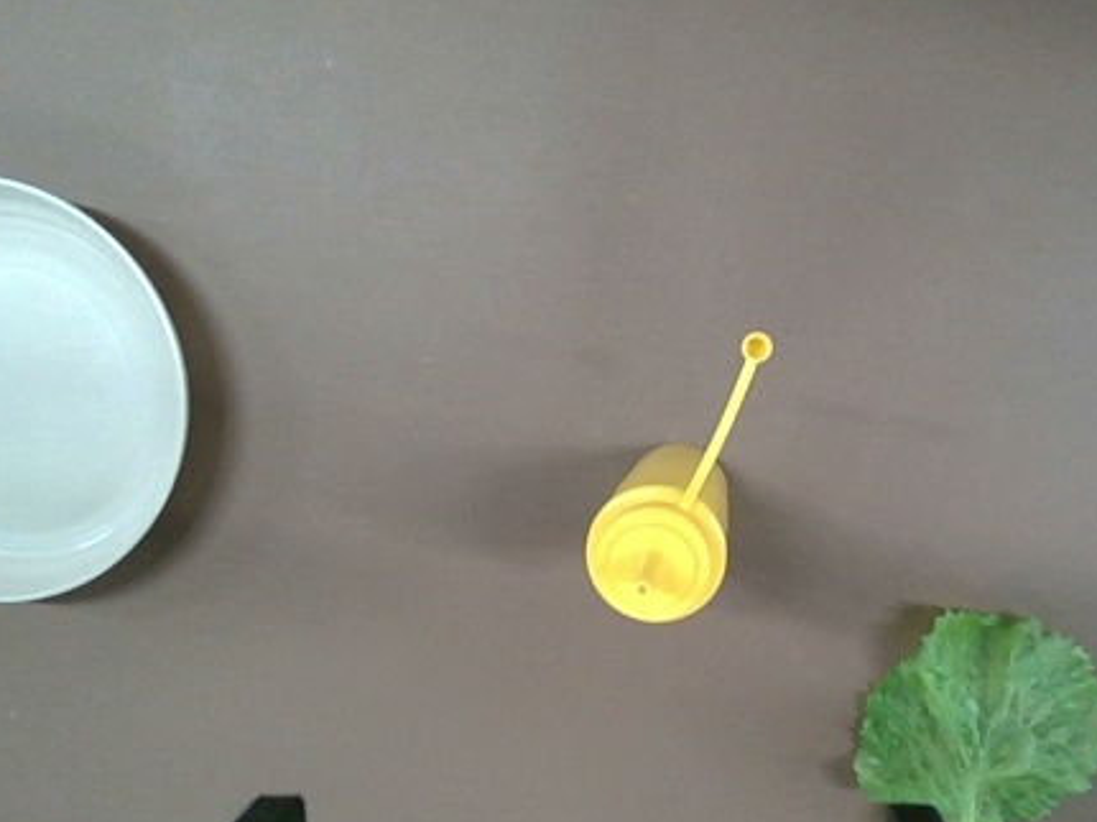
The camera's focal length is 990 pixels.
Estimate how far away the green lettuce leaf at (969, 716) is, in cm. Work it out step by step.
True size: about 10.0 cm
Edges: (904, 661), (1063, 797)
Size in the image = sqrt((1063 - 904)^2 + (797 - 661)^2) = 209 px
Depth = focal length * true size / size in the image = 990 * 10.0 / 209 = 47.4 cm
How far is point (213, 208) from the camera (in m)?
0.465
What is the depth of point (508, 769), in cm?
49.4
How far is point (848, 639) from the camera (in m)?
0.476
